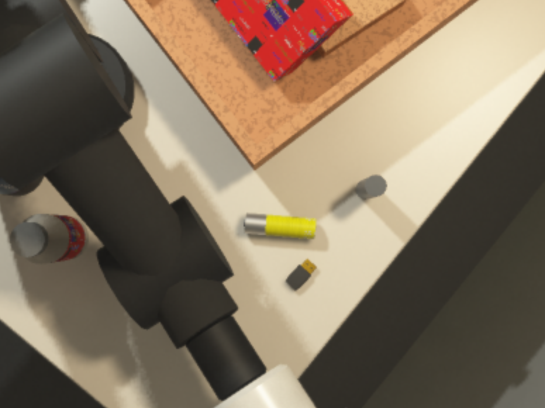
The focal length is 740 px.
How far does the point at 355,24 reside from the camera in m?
0.729

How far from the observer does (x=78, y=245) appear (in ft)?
2.315

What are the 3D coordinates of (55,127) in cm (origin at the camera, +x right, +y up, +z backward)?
(-14.0, 4.9, -46.6)

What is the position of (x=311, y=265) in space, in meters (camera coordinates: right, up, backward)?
(0.039, -0.061, -0.744)

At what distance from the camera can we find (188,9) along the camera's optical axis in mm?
754

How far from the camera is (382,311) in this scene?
1463mm

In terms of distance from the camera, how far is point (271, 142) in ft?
2.226

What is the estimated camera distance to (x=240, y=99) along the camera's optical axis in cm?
75.1

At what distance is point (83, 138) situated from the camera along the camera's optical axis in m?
0.484

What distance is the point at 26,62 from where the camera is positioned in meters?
0.460

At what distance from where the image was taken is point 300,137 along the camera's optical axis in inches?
29.70
